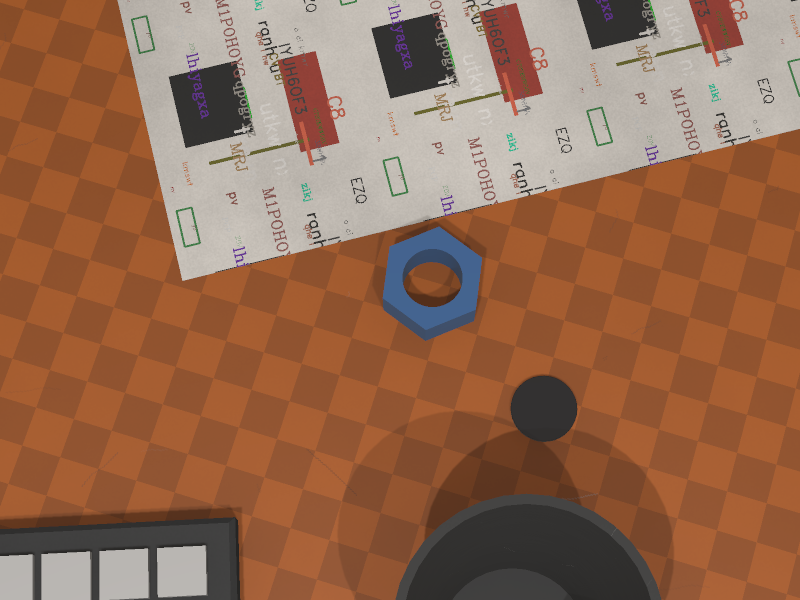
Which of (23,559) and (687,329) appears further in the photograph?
(687,329)

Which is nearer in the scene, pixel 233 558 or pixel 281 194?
pixel 233 558

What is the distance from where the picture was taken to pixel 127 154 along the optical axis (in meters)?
0.607

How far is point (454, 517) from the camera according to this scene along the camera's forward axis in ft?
1.627

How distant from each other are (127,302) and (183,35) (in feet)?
0.335

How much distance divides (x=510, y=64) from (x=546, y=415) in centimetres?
13.0

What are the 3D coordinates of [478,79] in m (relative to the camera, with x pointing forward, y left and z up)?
(0.614, -0.029, 0.080)

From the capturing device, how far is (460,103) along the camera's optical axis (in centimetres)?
61.1

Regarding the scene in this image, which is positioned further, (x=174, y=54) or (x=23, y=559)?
(x=174, y=54)

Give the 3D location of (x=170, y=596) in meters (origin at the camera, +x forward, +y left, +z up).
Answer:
(0.552, 0.075, -0.097)

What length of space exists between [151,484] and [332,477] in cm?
6.2

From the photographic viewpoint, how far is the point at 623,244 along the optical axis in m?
0.598

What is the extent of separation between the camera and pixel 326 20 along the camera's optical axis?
62.0 centimetres

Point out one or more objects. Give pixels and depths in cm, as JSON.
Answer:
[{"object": "nut", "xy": [437, 252], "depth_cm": 58.4}]

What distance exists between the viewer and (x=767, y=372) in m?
0.587

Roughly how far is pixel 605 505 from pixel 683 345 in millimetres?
63

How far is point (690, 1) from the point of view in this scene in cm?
62.1

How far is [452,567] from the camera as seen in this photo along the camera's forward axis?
1.745ft
